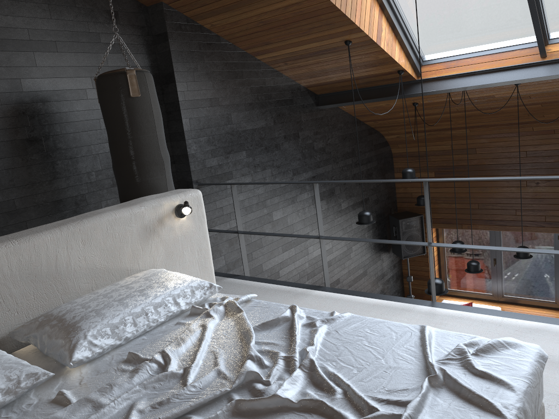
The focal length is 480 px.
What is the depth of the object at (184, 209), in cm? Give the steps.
Opposite edges: (175, 215), (191, 207)
Actual size ≈ 10.4 cm
Apparent size = √((191 - 175)² + (215 - 207)²) = 18 px
Depth = focal length × actual size / apparent size = 480 × 10.4 / 18 = 277.3 cm
